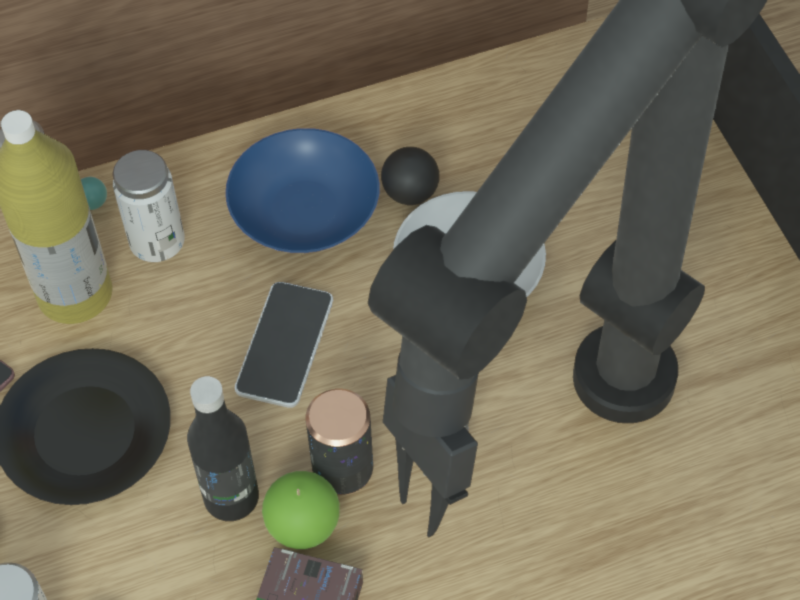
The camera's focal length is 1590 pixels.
### What distance is the ball at x=94, y=192 from the camera at (m)?
1.88 m

### Quick one: is the can at x=340, y=439 under 0.03 m wide? True or false?
False

### i need the depth for the can at x=340, y=439
(Unit: m)
1.60 m

